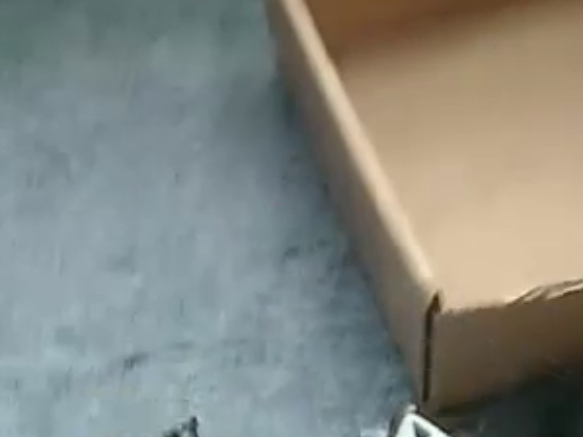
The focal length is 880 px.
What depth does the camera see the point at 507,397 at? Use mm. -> 229 mm
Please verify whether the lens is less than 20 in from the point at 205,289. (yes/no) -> Yes
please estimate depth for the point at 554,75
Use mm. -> 305 mm
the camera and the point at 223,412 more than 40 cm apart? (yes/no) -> No
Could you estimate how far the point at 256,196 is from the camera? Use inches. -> 11.3 in
